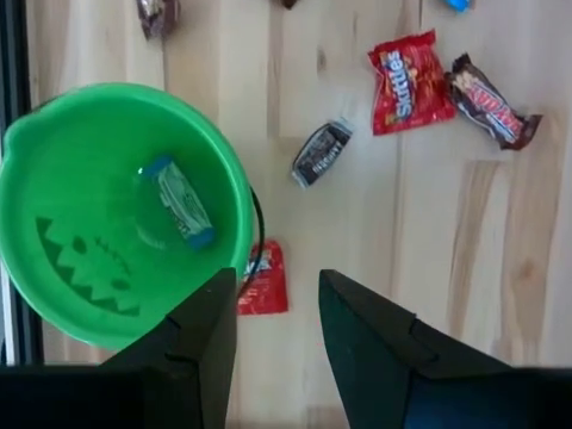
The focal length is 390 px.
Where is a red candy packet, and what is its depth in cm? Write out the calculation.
Location: (414, 105)
Opposite edges: (395, 40), (416, 126)
Apparent size = √((416 − 395)² + (126 − 40)²) = 89 px
True size ≈ 7.4 cm
Distance = focal length × true size ÷ apparent size = 390 × 7.4 ÷ 89 = 32.4 cm
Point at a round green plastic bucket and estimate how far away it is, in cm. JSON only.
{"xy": [101, 261], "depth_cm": 32.2}
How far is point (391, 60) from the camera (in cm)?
32.2
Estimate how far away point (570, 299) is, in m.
0.35
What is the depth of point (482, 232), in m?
0.35
